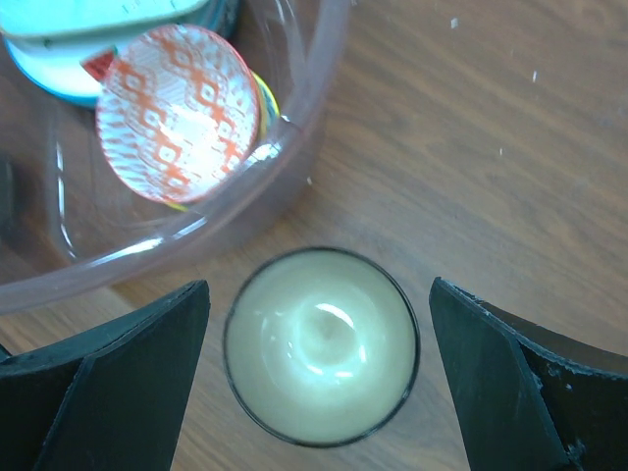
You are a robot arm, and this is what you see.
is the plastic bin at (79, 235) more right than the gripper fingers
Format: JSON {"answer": false}
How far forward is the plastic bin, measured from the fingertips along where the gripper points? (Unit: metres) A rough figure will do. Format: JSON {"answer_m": 0.15}
